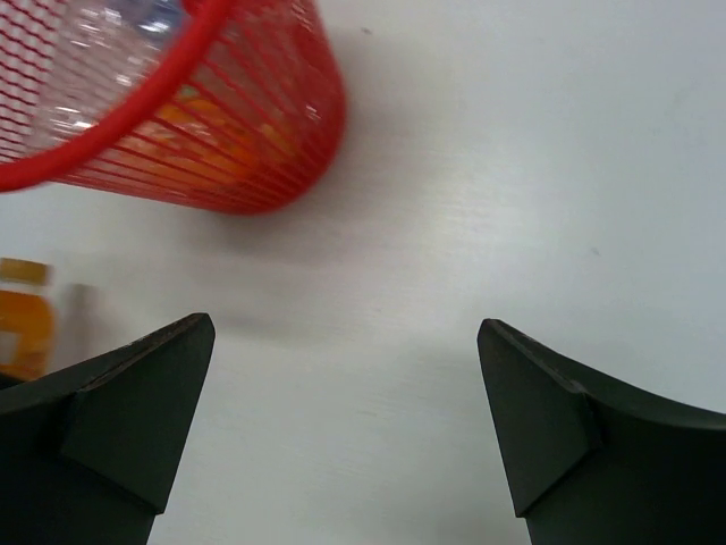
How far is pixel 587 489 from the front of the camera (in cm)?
8.0

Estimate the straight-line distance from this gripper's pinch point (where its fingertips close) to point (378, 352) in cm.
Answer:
21.4

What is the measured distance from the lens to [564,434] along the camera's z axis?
0.290 ft

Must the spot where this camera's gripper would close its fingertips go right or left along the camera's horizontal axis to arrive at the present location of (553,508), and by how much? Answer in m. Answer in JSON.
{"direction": "right", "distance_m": 0.047}

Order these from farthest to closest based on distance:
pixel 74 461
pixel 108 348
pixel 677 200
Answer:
pixel 108 348
pixel 677 200
pixel 74 461

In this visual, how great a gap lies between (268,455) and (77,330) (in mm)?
247

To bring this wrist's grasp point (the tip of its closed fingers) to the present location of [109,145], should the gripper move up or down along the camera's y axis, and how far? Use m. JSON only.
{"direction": "up", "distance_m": 0.072}

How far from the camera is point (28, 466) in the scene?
6.9 centimetres

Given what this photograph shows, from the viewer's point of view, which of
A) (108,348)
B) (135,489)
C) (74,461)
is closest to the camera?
(74,461)

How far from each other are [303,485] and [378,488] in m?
0.063

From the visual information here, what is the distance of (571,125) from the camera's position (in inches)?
13.32

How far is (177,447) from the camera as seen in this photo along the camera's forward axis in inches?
4.94

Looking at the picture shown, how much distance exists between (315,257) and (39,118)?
0.241 metres

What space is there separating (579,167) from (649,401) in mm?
296

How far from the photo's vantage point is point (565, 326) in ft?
1.055

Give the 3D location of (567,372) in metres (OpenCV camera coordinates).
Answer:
(0.044, 0.020, 0.096)

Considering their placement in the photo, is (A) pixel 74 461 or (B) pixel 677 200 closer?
(A) pixel 74 461

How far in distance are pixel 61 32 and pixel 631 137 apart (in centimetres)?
44.9

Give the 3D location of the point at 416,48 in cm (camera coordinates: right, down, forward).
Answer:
(4.6, -20.0, 38.2)

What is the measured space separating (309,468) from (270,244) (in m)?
0.193

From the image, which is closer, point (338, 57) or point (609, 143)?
point (609, 143)

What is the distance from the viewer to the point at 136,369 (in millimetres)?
101

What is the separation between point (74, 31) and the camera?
0.355 metres

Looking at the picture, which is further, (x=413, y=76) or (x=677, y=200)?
(x=413, y=76)

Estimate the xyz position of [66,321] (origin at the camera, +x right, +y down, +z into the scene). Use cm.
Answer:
(-31.0, 4.4, 45.8)

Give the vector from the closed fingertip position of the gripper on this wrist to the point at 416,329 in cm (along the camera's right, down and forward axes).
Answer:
(4.9, 2.3, 20.3)

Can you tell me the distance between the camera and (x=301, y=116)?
314 millimetres
